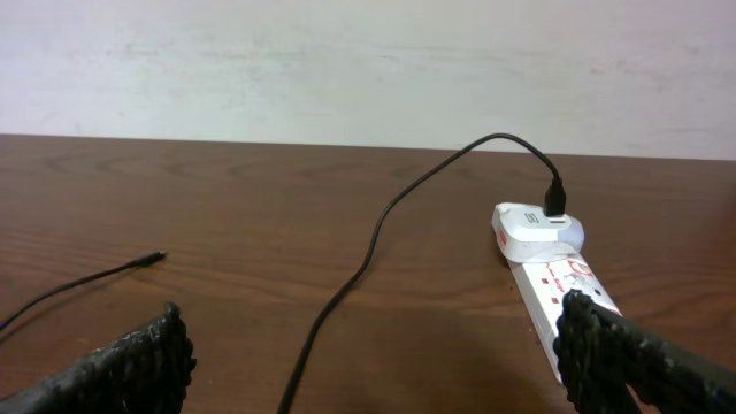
Does the end effector need a leftward or rightward shift to align with the socket at (538, 235)?
Answer:
I'd say right.
How much approach distance remains between the fingertips and the socket at (538, 235)? Use centimetres. No need to be exact.
Answer:
21 centimeters or so.
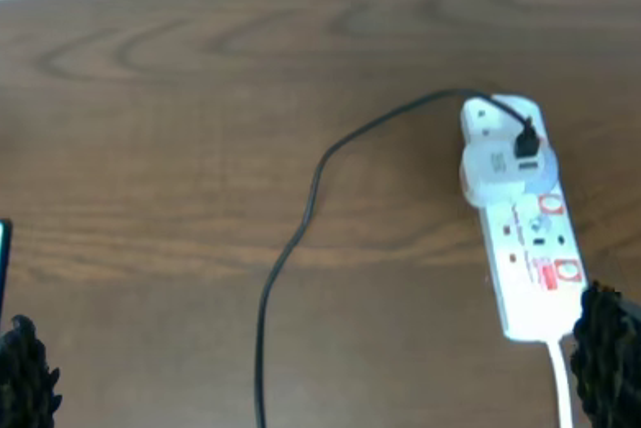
Does the end effector need a leftward or rightward shift to align with the socket?
Answer:
I'd say right.
How much approach distance remains between the fingertips and the socket? Use centimetres. No need to be exact.
Answer:
29 centimeters or so.
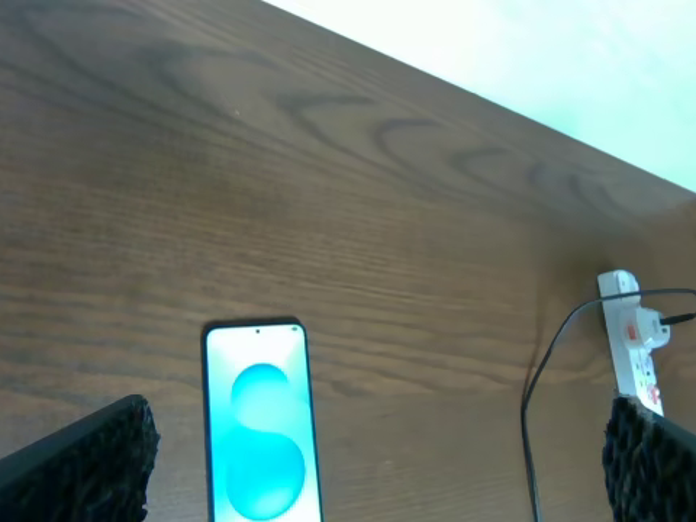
Does the end effector need a leftward or rightward shift to align with the phone?
Answer:
I'd say left.
How much approach distance remains between the fingertips and the phone? Use centimetres. No need to be exact.
Answer:
16 centimeters or so.
